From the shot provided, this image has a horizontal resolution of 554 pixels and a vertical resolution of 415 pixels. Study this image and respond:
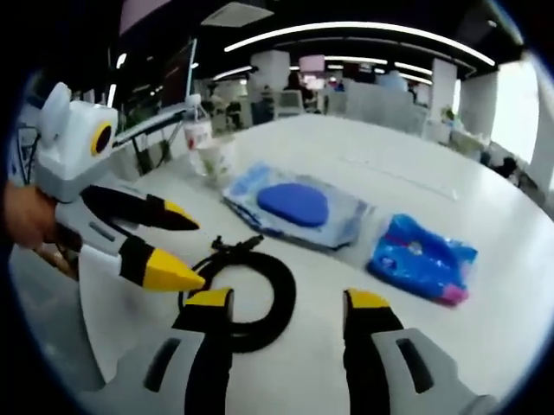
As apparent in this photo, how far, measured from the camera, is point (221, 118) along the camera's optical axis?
401.5cm

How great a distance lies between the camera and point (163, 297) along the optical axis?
150mm

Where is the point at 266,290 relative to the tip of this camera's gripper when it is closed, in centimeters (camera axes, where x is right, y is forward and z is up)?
(-3.0, 3.8, -2.2)

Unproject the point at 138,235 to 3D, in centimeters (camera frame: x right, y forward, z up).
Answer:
(-23.6, 22.5, -4.0)

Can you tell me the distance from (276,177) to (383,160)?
0.287 metres

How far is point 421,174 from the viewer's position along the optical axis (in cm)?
35.1

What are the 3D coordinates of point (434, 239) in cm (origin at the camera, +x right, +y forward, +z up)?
(17.1, 15.7, -3.4)

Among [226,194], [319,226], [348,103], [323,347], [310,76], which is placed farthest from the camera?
[310,76]

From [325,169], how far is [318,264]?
229mm

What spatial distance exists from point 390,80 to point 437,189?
2.318 meters

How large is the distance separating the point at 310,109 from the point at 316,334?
2.963 metres

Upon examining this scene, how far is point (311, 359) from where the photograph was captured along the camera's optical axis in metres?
0.110

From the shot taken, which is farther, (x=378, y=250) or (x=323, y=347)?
(x=378, y=250)

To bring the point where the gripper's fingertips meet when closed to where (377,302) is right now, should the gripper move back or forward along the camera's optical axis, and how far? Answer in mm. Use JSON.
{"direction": "back", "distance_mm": 43}

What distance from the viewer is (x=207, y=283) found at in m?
0.161

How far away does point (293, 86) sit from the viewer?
7.757ft

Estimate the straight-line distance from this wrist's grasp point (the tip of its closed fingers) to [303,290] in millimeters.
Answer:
42

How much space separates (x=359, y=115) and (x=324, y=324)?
1212 millimetres

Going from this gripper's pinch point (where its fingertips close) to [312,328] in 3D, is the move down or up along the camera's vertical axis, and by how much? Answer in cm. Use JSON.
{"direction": "down", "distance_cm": 4.5}

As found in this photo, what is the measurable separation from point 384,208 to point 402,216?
9.2cm

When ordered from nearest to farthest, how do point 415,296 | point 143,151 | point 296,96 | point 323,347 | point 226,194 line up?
point 323,347 → point 415,296 → point 226,194 → point 143,151 → point 296,96

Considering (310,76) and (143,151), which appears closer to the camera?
(143,151)

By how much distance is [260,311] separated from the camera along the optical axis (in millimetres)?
147

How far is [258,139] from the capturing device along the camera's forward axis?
560 millimetres

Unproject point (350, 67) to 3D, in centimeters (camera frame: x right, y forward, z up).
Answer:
(112.5, 230.6, 249.2)

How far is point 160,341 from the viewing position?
111 millimetres

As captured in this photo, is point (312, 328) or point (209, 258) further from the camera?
point (209, 258)
